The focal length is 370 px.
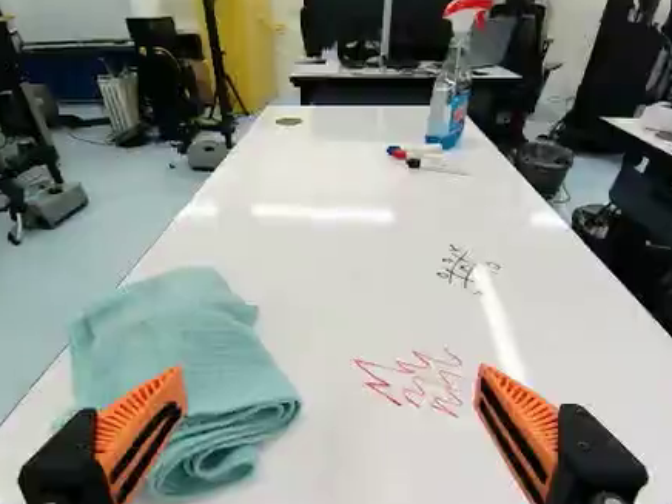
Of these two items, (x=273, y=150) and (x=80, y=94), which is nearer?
(x=273, y=150)

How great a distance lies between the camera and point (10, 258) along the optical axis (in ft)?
6.105

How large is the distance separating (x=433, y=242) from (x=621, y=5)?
3.435 meters

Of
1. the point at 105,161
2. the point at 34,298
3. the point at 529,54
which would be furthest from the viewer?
the point at 105,161

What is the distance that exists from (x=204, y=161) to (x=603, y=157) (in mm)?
3249

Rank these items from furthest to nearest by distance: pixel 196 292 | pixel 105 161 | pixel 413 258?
pixel 105 161 → pixel 413 258 → pixel 196 292

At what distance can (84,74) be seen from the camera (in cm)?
429.5

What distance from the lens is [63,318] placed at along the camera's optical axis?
1.482 meters

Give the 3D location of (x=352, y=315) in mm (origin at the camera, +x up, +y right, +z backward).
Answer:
(-66, 17, -373)

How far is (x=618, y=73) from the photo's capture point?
9.571 ft

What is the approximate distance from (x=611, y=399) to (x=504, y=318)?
113mm

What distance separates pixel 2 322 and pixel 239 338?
5.728 ft

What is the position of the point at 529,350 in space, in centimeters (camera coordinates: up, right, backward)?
(-9.4, 18.2, -34.2)

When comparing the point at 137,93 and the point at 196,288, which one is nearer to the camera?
the point at 196,288

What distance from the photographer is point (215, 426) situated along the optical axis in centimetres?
23.8

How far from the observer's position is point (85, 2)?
3.964 metres

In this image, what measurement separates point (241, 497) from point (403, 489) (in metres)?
0.104

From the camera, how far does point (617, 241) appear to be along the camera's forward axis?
1262 mm

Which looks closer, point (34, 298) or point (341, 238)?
point (341, 238)

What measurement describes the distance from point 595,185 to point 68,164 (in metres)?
4.045

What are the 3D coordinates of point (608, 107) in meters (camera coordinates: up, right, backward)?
(1.119, 2.128, -3.058)

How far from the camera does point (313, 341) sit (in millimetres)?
336

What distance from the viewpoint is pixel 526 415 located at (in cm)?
13.3
